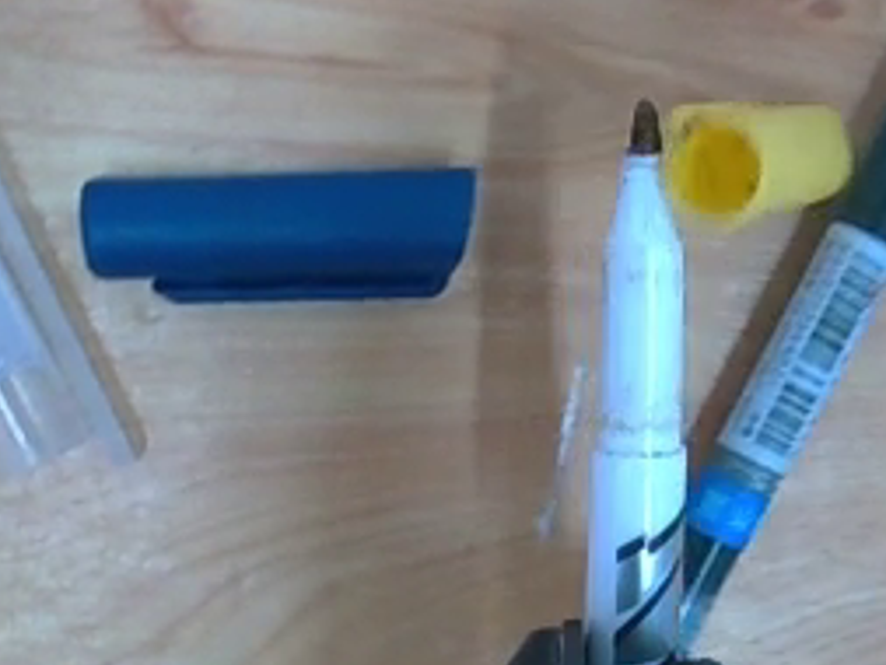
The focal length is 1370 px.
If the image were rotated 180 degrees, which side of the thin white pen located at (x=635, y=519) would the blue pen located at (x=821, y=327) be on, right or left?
Left

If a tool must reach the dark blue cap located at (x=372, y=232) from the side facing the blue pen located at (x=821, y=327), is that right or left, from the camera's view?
Right

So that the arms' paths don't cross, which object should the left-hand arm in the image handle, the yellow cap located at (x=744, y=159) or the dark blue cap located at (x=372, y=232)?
The dark blue cap

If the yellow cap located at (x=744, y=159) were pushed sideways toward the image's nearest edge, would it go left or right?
Right

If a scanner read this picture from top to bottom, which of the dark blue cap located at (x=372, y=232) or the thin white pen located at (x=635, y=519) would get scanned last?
The thin white pen

